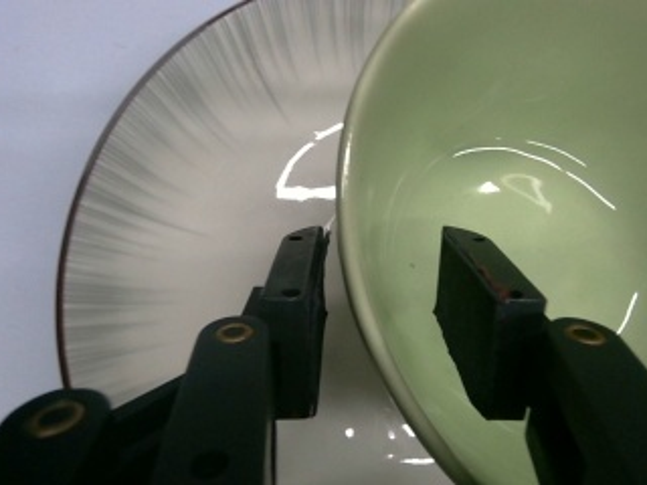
**Question:** camera to pixel (559, 287) distance pls
**Answer:** Around 5.4 inches.

**Question:** How far from the camera would you say pixel (255, 158) is?
**Answer:** Around 5.3 inches.

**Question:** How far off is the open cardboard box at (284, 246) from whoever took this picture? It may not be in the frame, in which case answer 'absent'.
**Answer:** absent

**Question:** What depth would a depth sensor at the camera report for the bowl at (559, 122)? It may not be in the frame, in which case answer 'absent'.
**Answer:** Around 5.0 inches.

**Question:** Where in the image can you see a plate? It may not be in the frame, in which case answer 'absent'.
**Answer:** (185, 182)

